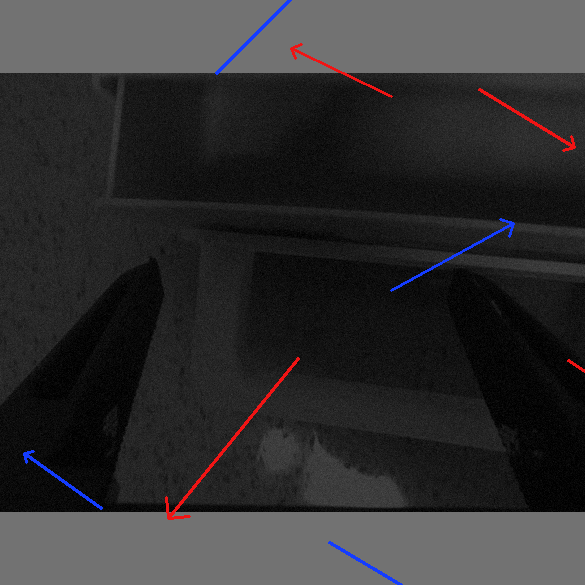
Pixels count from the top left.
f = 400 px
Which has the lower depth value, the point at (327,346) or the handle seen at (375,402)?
handle seen at (375,402)
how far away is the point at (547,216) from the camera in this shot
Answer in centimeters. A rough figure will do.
14
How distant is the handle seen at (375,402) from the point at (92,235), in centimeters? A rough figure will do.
14
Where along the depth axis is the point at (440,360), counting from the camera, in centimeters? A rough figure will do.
16
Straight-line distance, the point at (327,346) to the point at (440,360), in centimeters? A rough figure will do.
5
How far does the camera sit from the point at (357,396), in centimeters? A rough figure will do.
13
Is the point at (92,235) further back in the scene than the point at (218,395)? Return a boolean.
true
